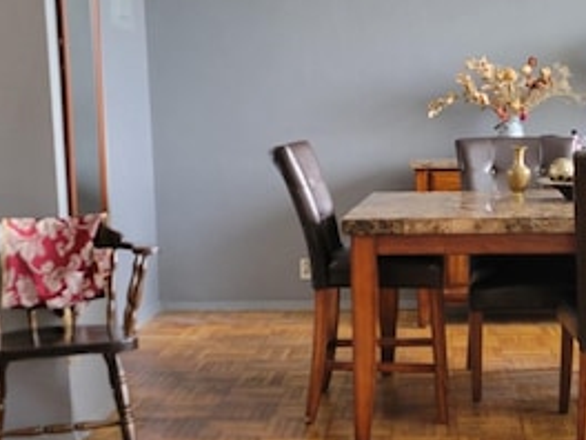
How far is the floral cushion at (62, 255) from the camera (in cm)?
291.0
